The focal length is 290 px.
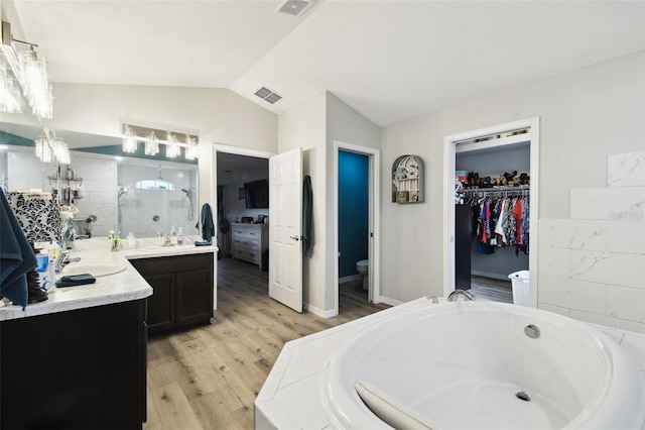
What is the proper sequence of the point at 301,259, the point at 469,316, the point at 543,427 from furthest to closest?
the point at 301,259, the point at 469,316, the point at 543,427

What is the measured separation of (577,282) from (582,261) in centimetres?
17

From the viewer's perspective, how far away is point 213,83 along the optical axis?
11.2ft

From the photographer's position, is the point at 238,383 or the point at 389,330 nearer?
the point at 389,330

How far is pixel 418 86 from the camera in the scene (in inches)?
114

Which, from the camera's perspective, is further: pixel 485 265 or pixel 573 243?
pixel 485 265

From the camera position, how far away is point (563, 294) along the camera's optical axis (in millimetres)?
2381

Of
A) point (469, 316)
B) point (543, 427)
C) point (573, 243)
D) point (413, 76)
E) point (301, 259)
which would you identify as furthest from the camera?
point (301, 259)

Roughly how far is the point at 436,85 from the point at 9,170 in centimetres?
320

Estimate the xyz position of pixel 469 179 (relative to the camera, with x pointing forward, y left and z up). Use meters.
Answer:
(5.01, -2.57, 0.63)

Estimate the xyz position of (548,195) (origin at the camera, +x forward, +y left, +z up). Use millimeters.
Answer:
(2467, -1952, 170)

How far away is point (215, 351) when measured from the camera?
8.25 feet

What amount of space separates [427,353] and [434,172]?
7.12 ft

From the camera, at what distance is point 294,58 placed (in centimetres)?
282

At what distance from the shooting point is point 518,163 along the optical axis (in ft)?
16.1

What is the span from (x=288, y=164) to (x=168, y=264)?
1769 mm

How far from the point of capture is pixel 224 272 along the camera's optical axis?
571cm

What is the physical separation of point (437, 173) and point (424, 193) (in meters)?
0.28

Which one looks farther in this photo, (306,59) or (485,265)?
(485,265)

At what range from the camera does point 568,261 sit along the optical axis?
2352mm

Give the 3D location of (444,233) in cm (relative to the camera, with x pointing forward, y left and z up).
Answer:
(316, -135, -21)

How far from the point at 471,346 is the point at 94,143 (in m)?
3.71

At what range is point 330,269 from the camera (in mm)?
3361
